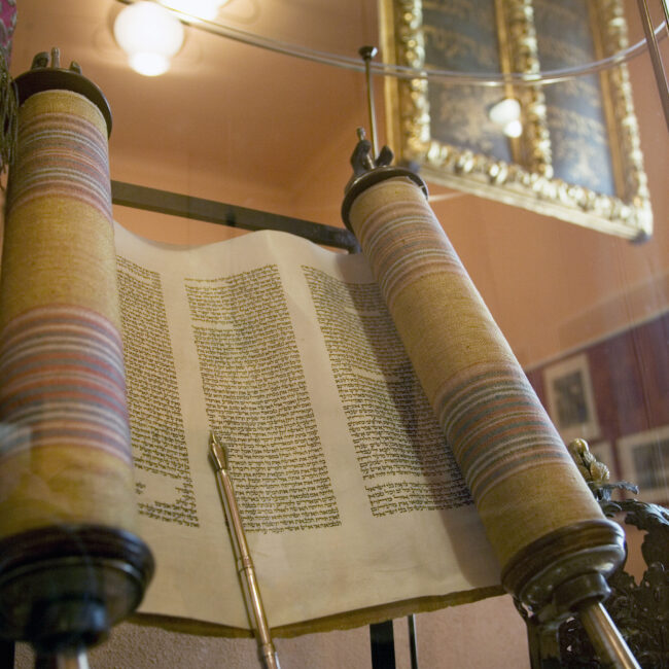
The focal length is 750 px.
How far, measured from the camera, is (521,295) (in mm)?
1302

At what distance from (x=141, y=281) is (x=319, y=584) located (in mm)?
307

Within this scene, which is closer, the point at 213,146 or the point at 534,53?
the point at 213,146

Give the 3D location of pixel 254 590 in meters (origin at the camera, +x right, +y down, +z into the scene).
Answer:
(-0.05, 0.17, 0.51)

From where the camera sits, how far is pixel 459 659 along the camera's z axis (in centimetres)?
99

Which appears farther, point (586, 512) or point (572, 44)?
point (572, 44)

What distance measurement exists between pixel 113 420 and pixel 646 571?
506 mm

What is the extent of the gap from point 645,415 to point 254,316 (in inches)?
28.4

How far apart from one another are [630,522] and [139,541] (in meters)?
0.50

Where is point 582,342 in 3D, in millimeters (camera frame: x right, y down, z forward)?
(421, 13, 1282)

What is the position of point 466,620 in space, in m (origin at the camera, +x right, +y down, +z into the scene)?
(0.18, 0.39, 1.02)

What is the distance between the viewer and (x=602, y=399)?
1234 mm

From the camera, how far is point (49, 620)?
36 cm

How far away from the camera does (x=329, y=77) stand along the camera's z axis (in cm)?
131

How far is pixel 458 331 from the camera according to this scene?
0.62 m

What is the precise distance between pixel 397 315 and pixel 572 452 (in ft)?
0.68

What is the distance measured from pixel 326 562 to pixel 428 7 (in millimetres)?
1422

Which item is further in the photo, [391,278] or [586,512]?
[391,278]

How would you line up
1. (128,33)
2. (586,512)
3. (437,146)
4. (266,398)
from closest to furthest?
(586,512) < (266,398) < (128,33) < (437,146)

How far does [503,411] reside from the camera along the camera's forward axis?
569 millimetres

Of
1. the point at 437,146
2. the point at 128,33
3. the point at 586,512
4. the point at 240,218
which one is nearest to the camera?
the point at 586,512

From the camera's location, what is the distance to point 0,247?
1.77ft

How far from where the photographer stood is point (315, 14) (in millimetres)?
1301
